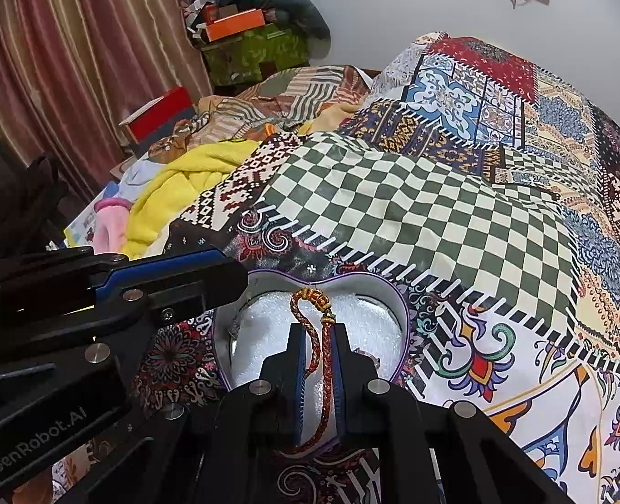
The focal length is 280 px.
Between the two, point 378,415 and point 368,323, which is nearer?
point 378,415

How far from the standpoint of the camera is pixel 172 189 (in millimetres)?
346

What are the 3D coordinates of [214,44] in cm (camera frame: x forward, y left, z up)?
(109.5, 49.4, 107.9)

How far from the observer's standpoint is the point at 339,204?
207 millimetres

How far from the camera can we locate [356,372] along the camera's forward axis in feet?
0.277

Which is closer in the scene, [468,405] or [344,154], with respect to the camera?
[468,405]

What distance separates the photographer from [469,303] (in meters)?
0.136

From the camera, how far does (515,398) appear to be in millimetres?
104

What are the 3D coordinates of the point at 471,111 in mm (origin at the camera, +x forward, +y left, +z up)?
(366, -266, 236)

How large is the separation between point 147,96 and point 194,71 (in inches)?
11.93

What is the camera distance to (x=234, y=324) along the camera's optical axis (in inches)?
5.84

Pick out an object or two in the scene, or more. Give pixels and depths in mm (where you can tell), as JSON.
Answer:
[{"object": "curtain", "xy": [71, 77]}, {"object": "patchwork bedspread", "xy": [412, 200], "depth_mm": 191}, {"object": "red-and-gold braided bracelet", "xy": [317, 357]}, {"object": "heart-shaped box", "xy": [405, 327], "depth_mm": 126}]

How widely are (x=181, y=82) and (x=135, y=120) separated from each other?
2.402 feet

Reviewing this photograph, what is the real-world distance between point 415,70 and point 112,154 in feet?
4.967

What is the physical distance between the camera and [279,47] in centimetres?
116.6

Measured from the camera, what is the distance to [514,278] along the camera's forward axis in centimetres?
13.4

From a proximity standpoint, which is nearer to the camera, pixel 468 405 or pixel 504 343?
pixel 468 405

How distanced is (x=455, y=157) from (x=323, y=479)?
0.374 meters
